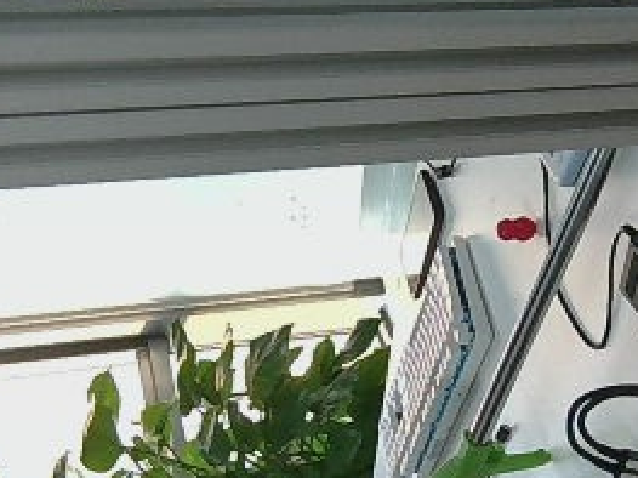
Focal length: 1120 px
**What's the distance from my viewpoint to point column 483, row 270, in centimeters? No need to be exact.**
approx. 112 cm

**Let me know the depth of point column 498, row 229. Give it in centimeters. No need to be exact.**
approx. 99 cm

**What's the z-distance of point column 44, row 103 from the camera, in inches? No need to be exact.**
approx. 16 in

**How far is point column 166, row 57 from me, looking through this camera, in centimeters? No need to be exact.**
approx. 39 cm

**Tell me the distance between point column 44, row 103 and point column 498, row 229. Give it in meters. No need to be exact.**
approx. 0.64 m

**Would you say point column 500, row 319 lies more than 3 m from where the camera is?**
no

